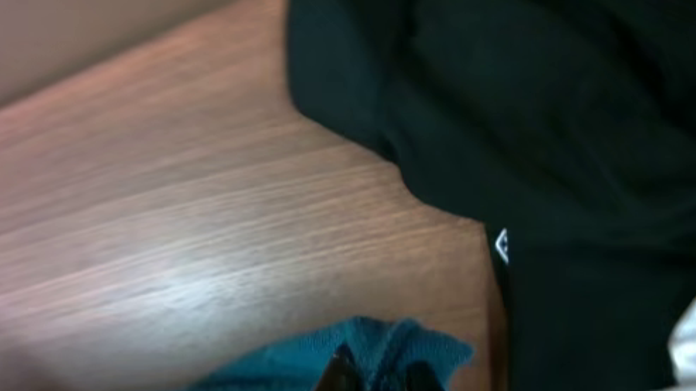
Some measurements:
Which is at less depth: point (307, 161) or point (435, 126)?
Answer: Point (435, 126).
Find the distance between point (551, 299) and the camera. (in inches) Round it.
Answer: 7 inches.
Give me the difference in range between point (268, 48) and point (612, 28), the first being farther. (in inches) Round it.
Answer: 4 inches.
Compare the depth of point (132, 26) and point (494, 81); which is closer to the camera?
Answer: Point (494, 81).
